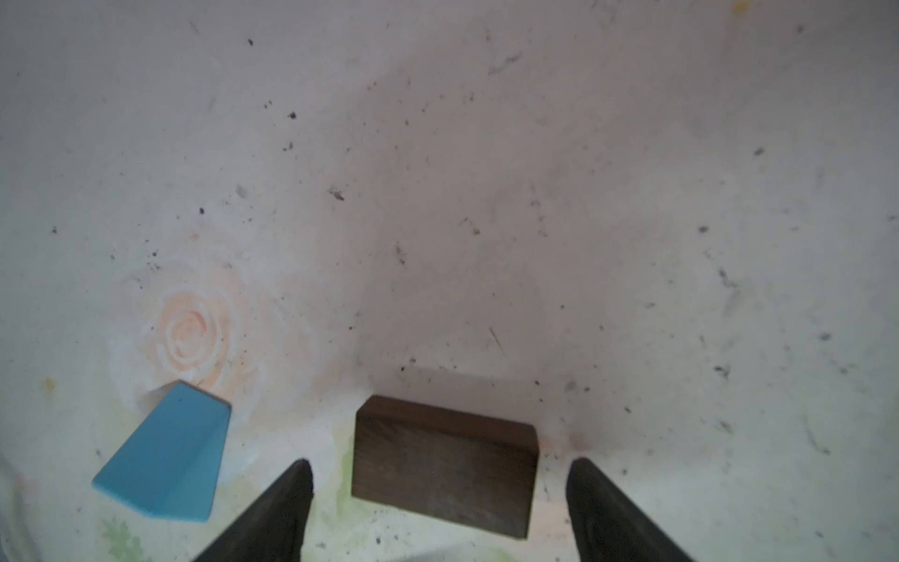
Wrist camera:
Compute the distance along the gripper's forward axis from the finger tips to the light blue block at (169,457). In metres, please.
approx. 0.020 metres
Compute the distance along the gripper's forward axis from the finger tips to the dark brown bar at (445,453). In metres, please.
approx. 0.008 metres
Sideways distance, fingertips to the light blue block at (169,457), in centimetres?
10.1 centimetres left
